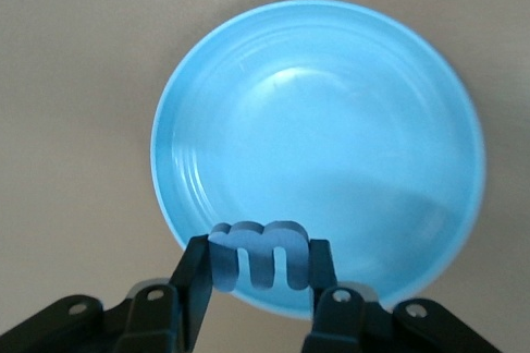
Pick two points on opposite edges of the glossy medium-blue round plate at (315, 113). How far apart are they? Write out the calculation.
Real size: about 19.6 cm
Edge pixels: (162, 94), (482, 187)
Apparent size = sqrt((482 - 162)^2 + (187 - 94)^2) = 333 px
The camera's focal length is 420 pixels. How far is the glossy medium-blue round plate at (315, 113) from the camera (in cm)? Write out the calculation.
Depth = focal length * real size / apparent size = 420 * 19.6 / 333 = 24.7 cm
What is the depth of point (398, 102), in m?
0.25
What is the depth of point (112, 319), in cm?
11.3
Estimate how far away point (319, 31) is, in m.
0.25
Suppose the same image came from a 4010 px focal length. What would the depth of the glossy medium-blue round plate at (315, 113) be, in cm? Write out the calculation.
Depth = focal length * real size / apparent size = 4010 * 19.6 / 333 = 236.0 cm
